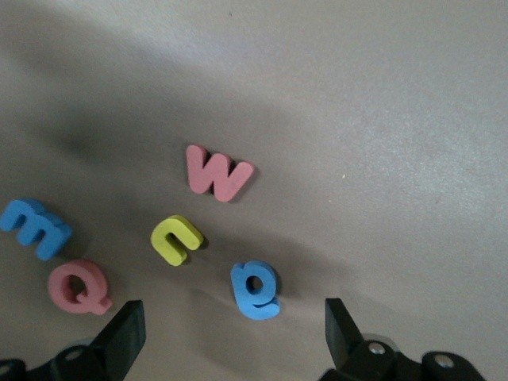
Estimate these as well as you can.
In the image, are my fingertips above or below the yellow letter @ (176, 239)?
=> Below
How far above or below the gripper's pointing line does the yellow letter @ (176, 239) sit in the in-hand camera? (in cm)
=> Up by 3.0 centimeters
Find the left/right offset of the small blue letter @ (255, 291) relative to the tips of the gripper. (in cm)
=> Right by 1.1 centimeters
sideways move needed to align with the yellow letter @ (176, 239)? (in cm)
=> Left by 3.5 centimeters
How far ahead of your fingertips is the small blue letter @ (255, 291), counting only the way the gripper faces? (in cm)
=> ~1.1 centimeters
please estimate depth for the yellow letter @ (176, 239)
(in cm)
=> ~17.8 centimeters
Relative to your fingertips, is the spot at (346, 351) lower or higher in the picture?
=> Lower
